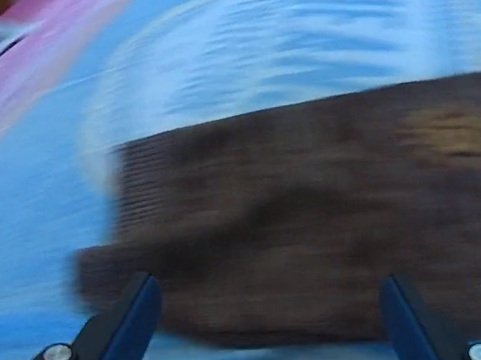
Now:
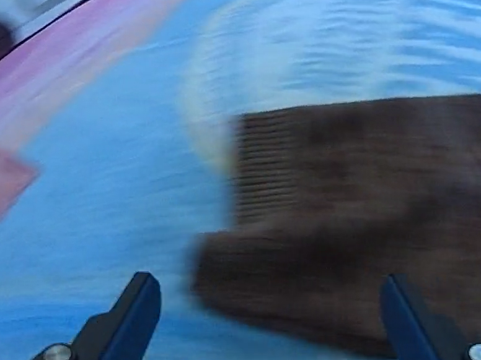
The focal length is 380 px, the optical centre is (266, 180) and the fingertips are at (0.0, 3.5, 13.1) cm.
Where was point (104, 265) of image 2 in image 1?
[21, 284]
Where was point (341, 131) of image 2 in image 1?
[209, 147]
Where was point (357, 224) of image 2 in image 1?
[206, 230]
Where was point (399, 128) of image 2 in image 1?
[263, 138]
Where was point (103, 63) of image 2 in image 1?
[25, 105]
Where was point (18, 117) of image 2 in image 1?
out of view
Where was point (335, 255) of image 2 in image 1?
[186, 259]
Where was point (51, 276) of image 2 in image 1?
out of view
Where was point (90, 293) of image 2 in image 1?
[9, 308]
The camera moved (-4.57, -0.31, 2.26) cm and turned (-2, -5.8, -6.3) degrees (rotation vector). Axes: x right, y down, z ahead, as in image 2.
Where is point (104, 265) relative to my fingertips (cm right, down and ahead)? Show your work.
In image 1: (21, 284)
Lens distortion: too large to triangulate
Depth ≈ 15.5 cm
Right of the camera ≈ -7.2 cm
Down from the camera ≈ 3.8 cm
Offset = (right, down, depth) − fingertips = (-7.2, 3.8, 15.5) − (0.0, 3.5, 13.1) = (-7.2, 0.3, 2.4) cm
Would the fingertips close on that exact spot? no
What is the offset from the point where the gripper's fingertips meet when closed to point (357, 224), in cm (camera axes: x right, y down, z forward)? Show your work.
In image 1: (206, 230)
Lens distortion: small
Without the rotation = (206, 230) rotated by (2, 5.8, 6.3) degrees = (241, 211)
Shift in x = 241 − 357 = -116 px
Pixels from centre = 241 − 266 = -25 px
Depth = (focal length × move right − pixels from centre × move ahead) ÷ shift = (380 × (-4.57) − (-25) × 2.26) ÷ (-116) = (-1736.6 − (-56.5)) ÷ (-116) = -1680.1 ÷ (-116) = 14.5 cm
Right of the camera = (x − centre x) × depth ÷ focal length = (357 − 266) × 14.5 ÷ 380 = 3.5 cm
Down from the camera = (y − centre y) × depth ÷ focal length = (224 − 180) × 14.5 ÷ 380 = 1.7 cm
Offset = (right, down, depth) − fingertips = (3.5, 1.7, 14.5) − (0.0, 3.5, 13.1) = (3.5, -1.8, 1.4) cm
Would the fingertips close on that exact spot? no
